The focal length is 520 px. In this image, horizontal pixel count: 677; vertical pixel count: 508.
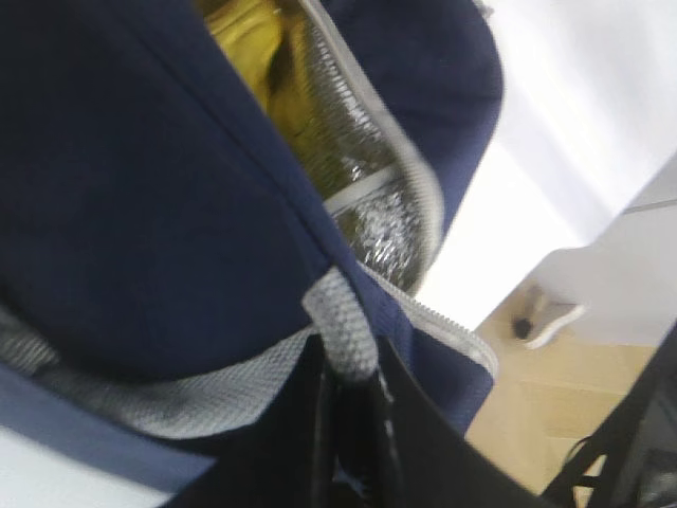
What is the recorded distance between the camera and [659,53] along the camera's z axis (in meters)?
0.560

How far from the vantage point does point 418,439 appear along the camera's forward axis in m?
0.076

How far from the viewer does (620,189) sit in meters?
0.500

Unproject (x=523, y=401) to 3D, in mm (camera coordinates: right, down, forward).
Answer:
(506, 454, 1442)

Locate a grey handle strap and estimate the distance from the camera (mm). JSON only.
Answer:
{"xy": [339, 329], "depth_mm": 99}

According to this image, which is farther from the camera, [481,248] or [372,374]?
[481,248]

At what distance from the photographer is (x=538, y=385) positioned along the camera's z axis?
1.476 m

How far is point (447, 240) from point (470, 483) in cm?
33.6

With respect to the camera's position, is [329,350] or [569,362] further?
[569,362]

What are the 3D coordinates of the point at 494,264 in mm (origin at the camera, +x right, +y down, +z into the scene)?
(123, 22, 414)

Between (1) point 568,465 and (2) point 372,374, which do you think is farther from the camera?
(1) point 568,465

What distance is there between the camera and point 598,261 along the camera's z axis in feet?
3.969

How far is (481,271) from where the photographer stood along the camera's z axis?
1.333 feet

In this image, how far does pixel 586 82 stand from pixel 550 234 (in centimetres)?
16.1

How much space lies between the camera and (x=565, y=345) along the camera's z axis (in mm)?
1538

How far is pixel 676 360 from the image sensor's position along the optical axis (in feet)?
1.666

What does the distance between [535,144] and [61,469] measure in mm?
412

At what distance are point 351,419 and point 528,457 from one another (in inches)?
60.17
